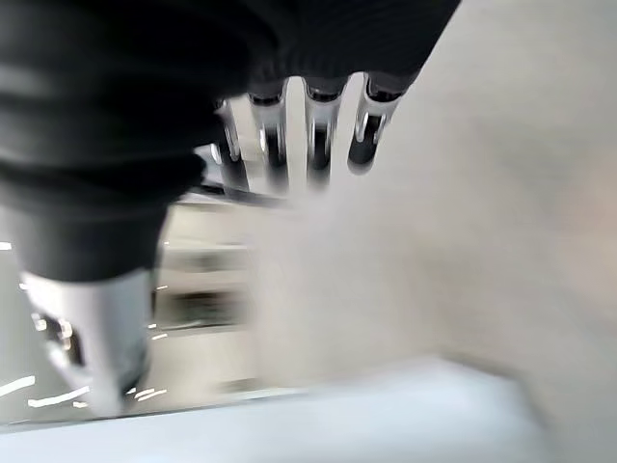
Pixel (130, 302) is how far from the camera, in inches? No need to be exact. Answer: 3 inches
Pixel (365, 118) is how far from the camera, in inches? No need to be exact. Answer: 6 inches
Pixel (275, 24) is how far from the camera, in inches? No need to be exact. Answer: 2 inches
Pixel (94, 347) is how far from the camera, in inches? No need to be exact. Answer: 3 inches
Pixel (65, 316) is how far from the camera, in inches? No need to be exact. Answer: 3 inches
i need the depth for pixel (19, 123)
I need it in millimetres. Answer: 40 millimetres
